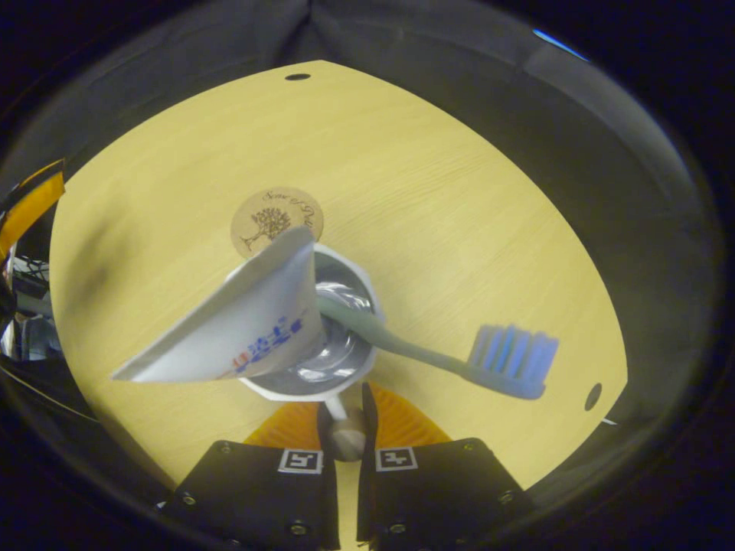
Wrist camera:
What is the direct line distance between the coaster near (276, 219) and the point at (328, 456)? Answer: around 22 cm
What distance is the coaster near (276, 219) from the camera at? Answer: around 22 cm
Under 40 cm from the camera, the point at (161, 312)? Yes or no? Answer: yes
Find the depth of the point at (429, 182). Answer: around 26 cm
Let me know the depth of the point at (197, 293). Answer: around 19 cm
Find the distance between the point at (254, 108) and the camera. Answer: around 27 cm
